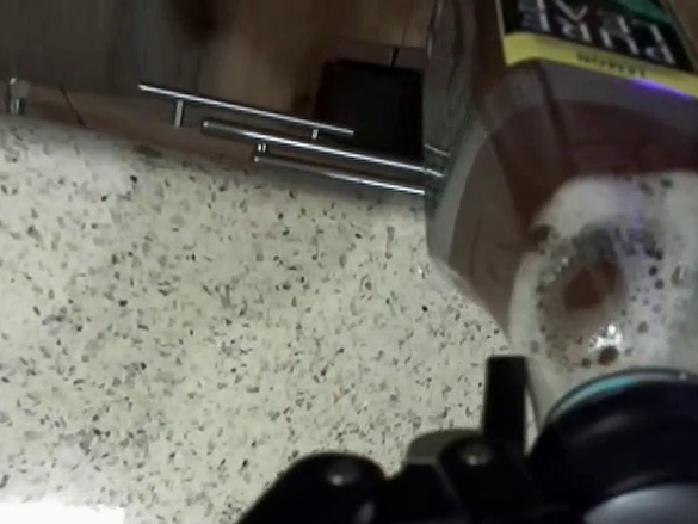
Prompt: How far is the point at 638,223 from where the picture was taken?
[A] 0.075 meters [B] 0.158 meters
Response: [B] 0.158 meters

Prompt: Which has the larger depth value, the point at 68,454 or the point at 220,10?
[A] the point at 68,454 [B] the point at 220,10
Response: [B] the point at 220,10

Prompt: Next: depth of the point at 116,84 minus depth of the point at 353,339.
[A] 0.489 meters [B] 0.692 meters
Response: [B] 0.692 meters

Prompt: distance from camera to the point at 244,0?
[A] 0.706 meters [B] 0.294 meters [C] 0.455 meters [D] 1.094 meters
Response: [D] 1.094 meters

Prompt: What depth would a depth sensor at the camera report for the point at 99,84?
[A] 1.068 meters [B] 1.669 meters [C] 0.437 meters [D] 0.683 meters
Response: [A] 1.068 meters

